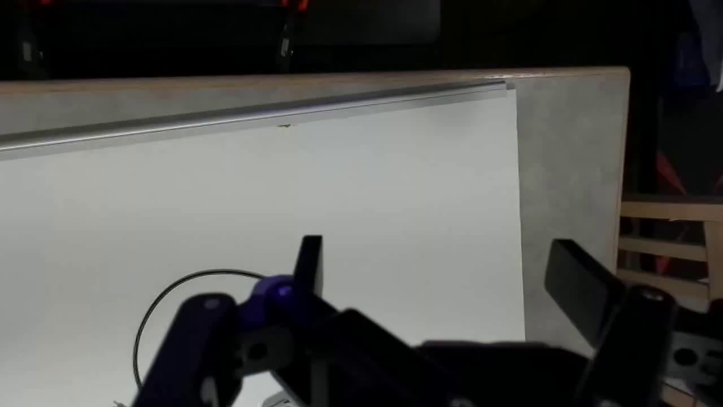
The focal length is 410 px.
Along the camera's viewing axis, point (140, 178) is 44.0 centimeters out.
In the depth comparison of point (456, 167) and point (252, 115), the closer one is point (252, 115).
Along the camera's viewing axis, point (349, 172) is 49.7 centimeters out.
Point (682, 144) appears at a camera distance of 109.4 centimeters.
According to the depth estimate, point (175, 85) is 43.8 centimeters from the camera.
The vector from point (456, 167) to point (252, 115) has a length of 25.9 centimeters.
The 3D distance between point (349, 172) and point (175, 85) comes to 21.0 centimeters.
